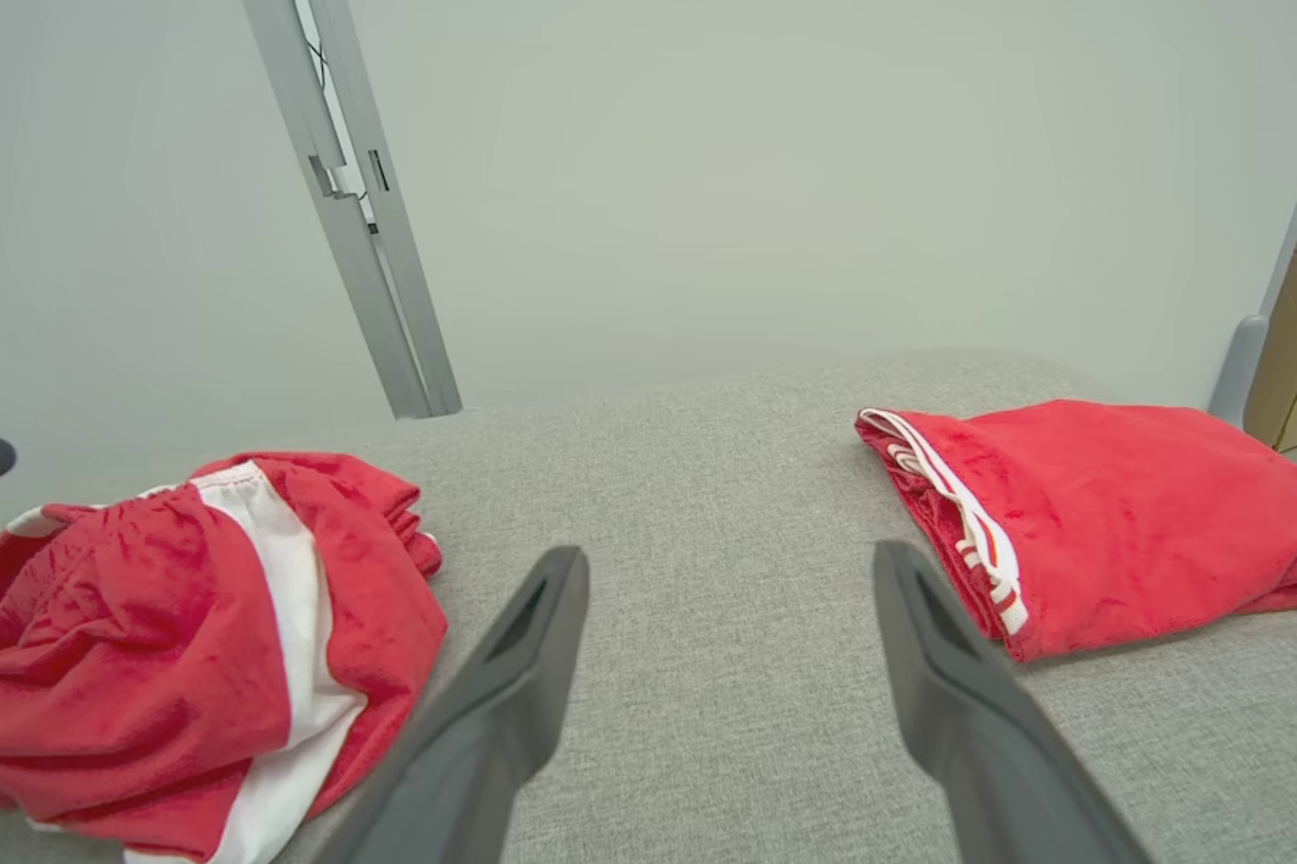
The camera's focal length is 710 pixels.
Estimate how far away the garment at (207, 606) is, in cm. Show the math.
Actual size ≈ 13.4 cm
Edges: (89, 835), (288, 452)
Size in the image = √((288 - 89)² + (835 - 452)²) = 432 px
Distance from the camera = focal length × actual size / size in the image = 710 × 13.4 / 432 = 22.0 cm
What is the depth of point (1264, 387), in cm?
105.0
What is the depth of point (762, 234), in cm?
72.8
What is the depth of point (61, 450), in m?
0.74
